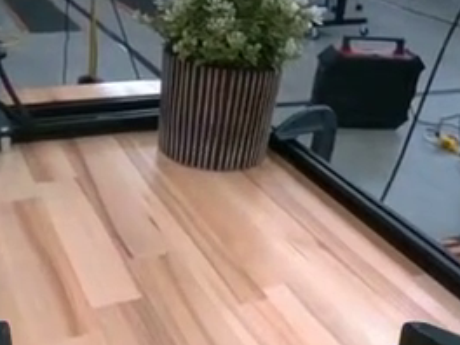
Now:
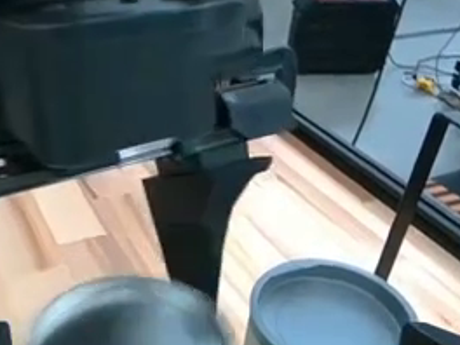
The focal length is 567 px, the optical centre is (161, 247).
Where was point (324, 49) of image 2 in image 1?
[347, 103]
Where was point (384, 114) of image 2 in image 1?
[405, 170]
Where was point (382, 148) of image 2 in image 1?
[406, 206]
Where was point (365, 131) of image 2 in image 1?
[392, 189]
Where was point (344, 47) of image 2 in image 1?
[367, 102]
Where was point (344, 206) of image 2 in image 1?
[390, 279]
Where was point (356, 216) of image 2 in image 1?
[403, 291]
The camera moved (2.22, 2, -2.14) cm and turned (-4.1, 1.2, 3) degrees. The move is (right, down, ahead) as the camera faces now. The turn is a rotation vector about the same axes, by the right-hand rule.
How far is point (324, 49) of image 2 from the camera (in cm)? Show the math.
In image 1: (347, 103)
Lens distortion: small
Without the rotation = (347, 103) rotated by (4.1, -1.2, -3) degrees = (329, 51)
Shift in x = 329 - 324 = 5 px, too small to triangulate
Estimated depth ~ 290.7 cm
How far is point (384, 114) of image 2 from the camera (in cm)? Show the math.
In image 1: (405, 170)
Lens distortion: small
Without the rotation = (405, 170) rotated by (4.1, -1.2, -3) degrees = (389, 117)
Shift in x = 389 - 384 = 5 px, too small to triangulate
Estimated depth ~ 269.2 cm
